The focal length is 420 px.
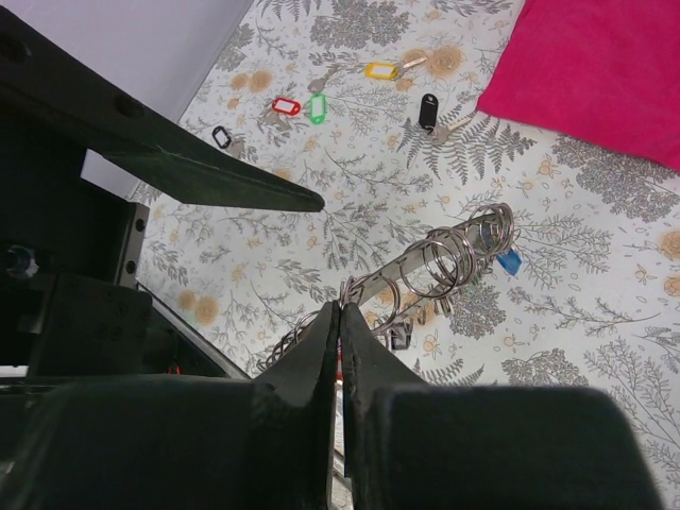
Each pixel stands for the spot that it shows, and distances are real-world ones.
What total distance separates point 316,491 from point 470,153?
1.539 feet

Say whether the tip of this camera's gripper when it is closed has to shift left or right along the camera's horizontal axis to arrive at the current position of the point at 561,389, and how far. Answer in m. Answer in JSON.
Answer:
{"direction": "right", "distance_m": 0.019}

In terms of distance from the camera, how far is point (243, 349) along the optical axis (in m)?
0.529

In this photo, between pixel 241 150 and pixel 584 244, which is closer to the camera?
pixel 584 244

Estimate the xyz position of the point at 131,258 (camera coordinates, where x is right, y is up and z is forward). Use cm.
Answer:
(-9.6, 0.0, 18.7)

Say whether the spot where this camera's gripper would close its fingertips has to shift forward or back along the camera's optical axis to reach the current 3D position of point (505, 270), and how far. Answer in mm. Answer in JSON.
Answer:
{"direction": "forward", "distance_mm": 279}

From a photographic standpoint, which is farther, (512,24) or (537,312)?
(512,24)

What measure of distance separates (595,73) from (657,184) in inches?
5.20

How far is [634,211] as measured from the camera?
40.3cm

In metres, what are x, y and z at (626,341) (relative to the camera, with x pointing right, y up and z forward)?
(0.261, -0.075, 0.379)

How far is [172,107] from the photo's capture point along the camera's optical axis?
712mm

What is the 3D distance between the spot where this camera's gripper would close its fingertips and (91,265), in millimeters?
106

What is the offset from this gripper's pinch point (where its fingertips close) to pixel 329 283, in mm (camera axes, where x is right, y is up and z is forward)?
(-16, -10, 358)

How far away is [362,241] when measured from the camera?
0.504m

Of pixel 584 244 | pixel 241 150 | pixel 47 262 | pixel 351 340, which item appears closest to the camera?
pixel 351 340

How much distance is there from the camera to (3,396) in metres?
0.112

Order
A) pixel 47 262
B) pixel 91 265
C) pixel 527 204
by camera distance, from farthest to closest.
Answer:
pixel 527 204 → pixel 91 265 → pixel 47 262

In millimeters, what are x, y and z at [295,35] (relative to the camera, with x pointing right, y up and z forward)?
(-73, 343, 632)

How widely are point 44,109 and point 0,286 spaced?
0.061m

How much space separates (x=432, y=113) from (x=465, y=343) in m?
0.276

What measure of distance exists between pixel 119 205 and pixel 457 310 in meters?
0.349

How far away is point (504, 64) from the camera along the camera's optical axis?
1.561ft

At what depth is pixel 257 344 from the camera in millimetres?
523

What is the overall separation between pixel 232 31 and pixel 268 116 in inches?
8.28

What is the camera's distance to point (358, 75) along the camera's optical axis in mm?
569

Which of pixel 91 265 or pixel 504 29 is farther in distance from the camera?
pixel 504 29

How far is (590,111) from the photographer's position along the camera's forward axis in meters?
0.427
